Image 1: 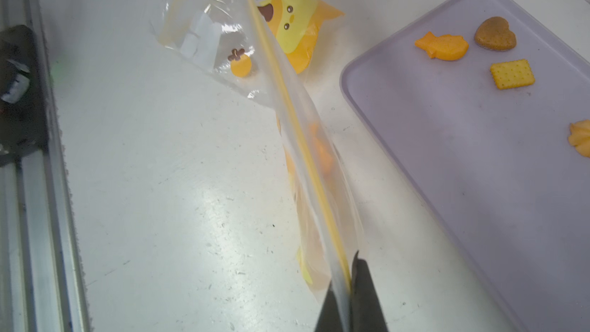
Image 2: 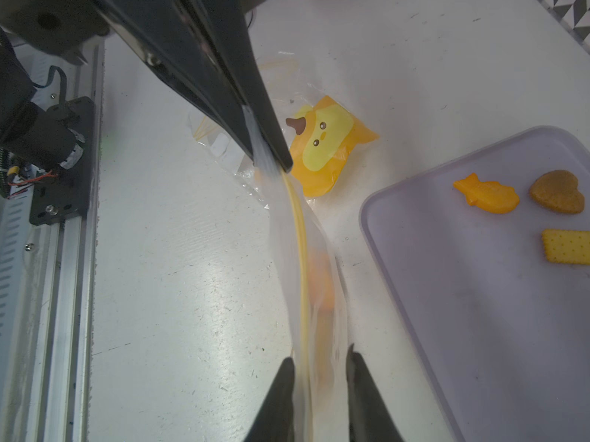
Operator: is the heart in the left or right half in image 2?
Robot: right
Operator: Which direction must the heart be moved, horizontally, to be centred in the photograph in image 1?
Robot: left
